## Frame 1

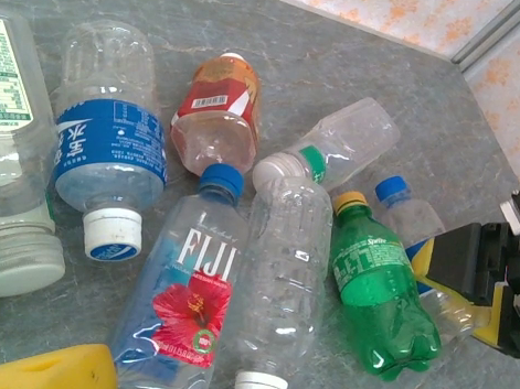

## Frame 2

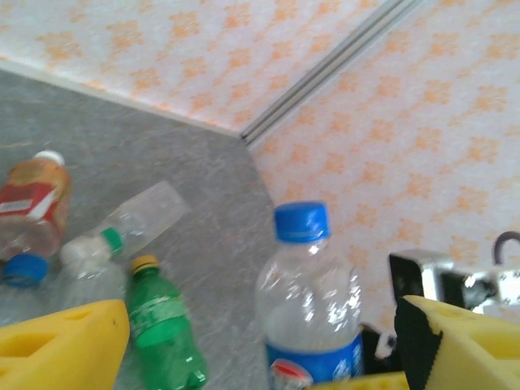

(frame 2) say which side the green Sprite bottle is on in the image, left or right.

left

